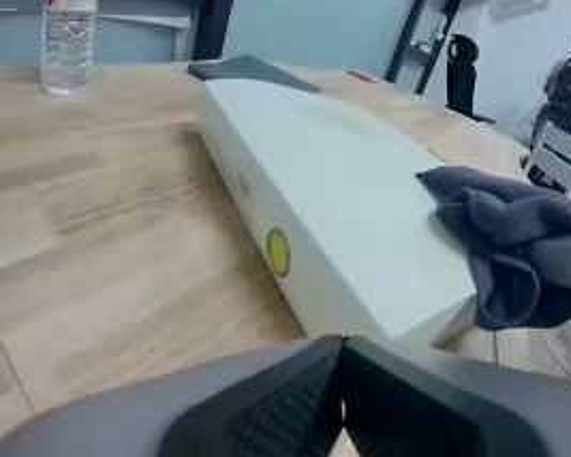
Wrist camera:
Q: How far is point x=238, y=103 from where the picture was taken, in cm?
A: I'd estimate 29.2 centimetres.
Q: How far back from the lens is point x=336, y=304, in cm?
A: 15.7 centimetres or so.
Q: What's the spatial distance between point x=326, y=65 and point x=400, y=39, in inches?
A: About 35.6 inches, straight-line.
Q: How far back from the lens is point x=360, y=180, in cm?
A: Roughly 22.9 centimetres.
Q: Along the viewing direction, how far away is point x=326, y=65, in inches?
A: I'd estimate 63.8 inches.
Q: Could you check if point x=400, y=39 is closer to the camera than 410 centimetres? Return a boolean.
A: true
